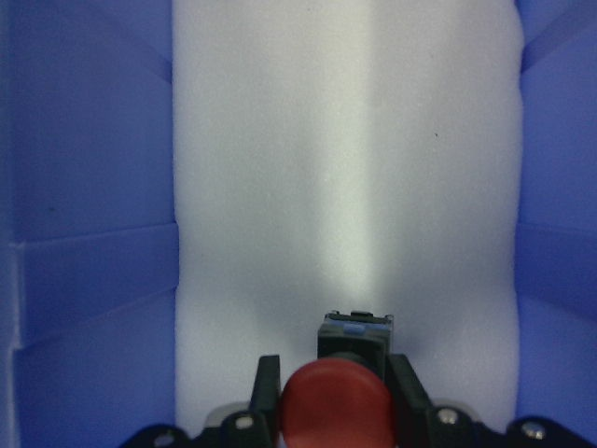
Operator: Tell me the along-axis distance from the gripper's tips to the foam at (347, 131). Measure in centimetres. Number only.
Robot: 7
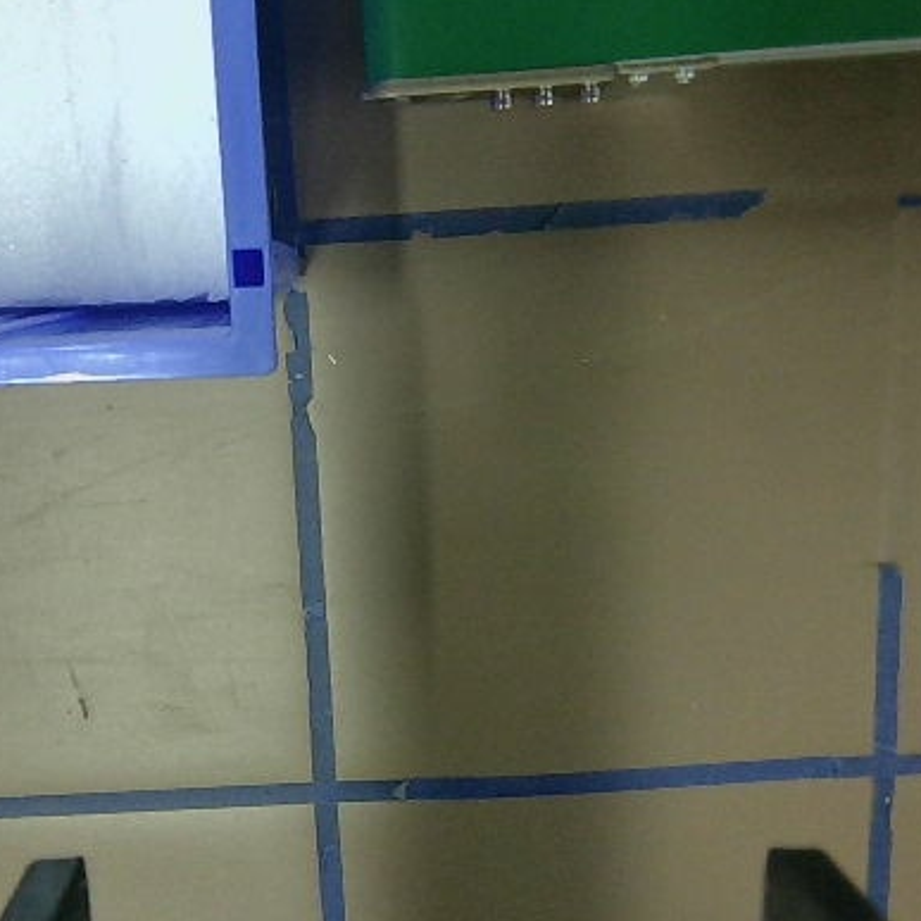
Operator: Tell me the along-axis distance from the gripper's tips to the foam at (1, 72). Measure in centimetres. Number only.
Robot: 26
